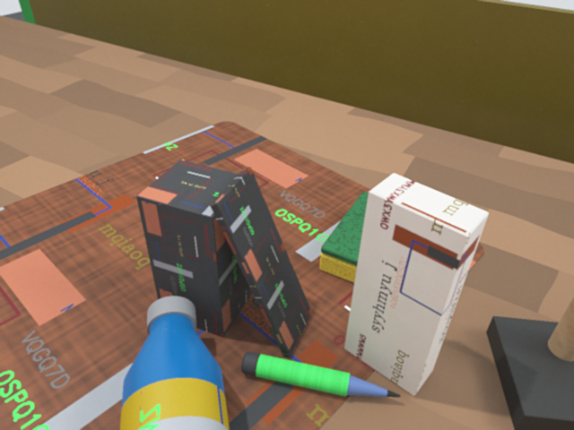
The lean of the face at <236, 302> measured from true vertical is 0 deg.
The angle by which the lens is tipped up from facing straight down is 53 deg.
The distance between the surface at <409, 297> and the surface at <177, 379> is 12.7 centimeters.
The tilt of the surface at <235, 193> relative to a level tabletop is 66 deg.
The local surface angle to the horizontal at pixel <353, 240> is 0 deg.
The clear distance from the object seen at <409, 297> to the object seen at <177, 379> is 8.5 centimeters.
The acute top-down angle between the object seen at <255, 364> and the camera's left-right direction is 13 deg.
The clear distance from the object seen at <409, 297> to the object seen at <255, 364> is 0.9 centimeters.
